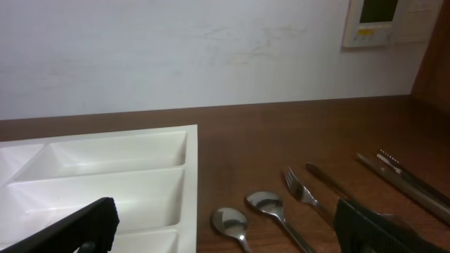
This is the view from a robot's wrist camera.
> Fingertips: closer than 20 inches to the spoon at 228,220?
Yes.
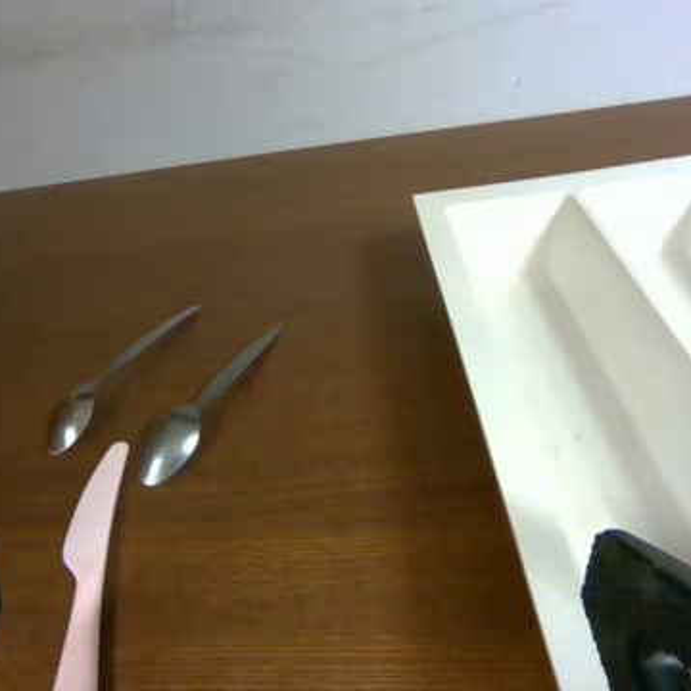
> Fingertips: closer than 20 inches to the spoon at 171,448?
Yes.
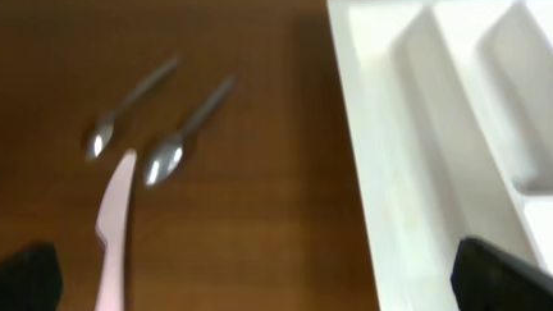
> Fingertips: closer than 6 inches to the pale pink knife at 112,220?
No.
